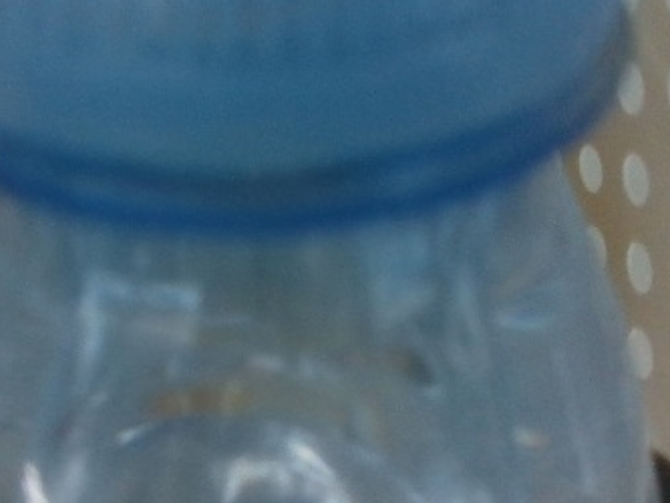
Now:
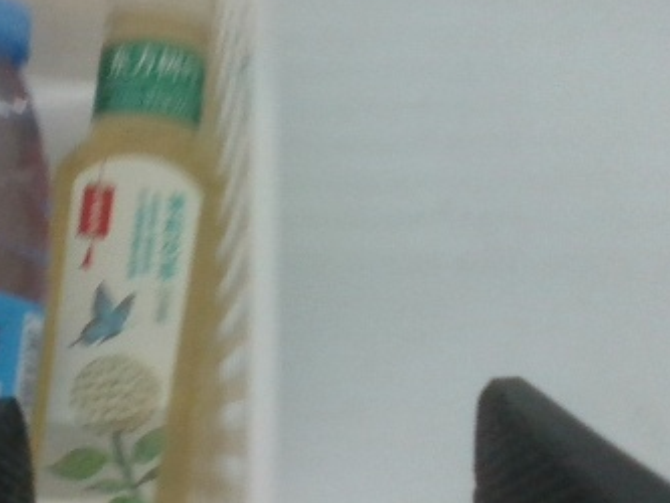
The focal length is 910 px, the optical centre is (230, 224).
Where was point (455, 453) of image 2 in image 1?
out of view
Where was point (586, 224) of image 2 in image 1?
out of view
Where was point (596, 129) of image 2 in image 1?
out of view
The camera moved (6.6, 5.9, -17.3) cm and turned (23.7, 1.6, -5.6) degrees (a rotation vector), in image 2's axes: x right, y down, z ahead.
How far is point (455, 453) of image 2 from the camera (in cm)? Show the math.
In image 1: out of view, so can't triangulate
Estimated depth ≈ 35.9 cm
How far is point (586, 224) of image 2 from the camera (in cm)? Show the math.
In image 1: out of view, so can't triangulate
Estimated depth ≈ 38.6 cm
